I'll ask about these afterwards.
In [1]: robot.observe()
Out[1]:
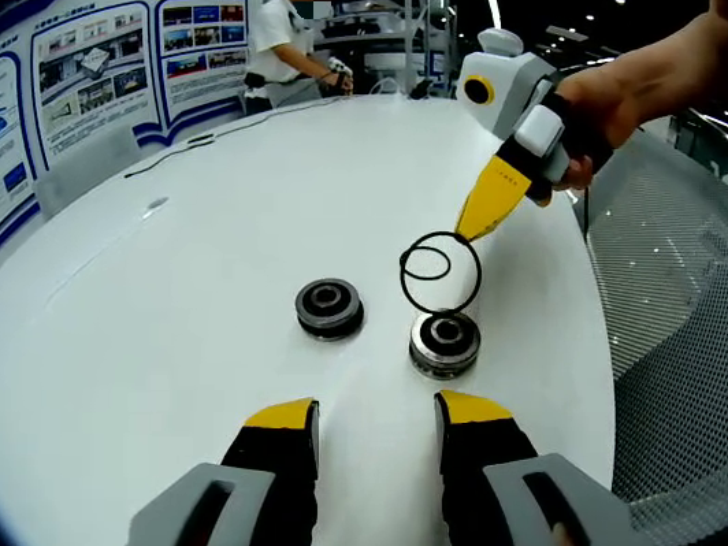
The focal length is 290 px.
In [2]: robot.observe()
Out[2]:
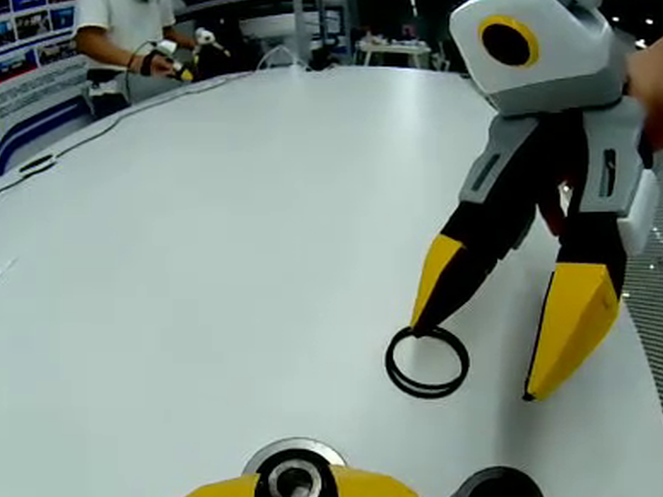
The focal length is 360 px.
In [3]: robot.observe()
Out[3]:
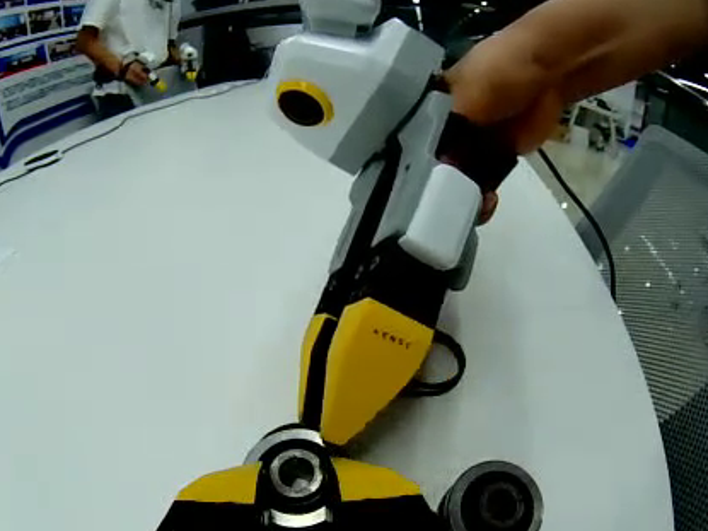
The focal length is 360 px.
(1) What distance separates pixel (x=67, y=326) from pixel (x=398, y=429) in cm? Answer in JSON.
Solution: {"value_cm": 21.4}
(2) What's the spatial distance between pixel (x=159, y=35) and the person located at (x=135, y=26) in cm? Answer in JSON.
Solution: {"value_cm": 12.9}
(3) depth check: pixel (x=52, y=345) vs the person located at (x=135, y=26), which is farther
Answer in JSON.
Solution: {"value": "person located at (x=135, y=26)"}
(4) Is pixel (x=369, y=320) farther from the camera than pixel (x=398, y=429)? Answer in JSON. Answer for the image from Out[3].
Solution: {"value": false}
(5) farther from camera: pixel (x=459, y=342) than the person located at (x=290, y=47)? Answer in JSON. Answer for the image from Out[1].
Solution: {"value": false}
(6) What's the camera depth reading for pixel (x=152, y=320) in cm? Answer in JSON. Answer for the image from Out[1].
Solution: {"value_cm": 19.2}
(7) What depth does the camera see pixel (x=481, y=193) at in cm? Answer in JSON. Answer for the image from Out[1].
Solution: {"value_cm": 13.7}
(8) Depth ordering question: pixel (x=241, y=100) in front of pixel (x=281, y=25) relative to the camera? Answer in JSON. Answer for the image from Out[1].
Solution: {"value": false}
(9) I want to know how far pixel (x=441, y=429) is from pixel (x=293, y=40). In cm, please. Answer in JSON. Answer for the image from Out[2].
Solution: {"value_cm": 269.0}
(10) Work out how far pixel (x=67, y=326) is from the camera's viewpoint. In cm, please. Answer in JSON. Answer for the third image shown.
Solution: {"value_cm": 18.1}
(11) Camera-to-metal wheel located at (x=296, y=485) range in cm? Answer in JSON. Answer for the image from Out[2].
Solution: {"value_cm": 11.1}
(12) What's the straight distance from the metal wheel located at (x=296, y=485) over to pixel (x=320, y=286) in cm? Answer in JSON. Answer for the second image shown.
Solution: {"value_cm": 13.2}
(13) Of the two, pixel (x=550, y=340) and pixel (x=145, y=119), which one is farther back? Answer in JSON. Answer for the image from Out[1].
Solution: {"value": "pixel (x=145, y=119)"}
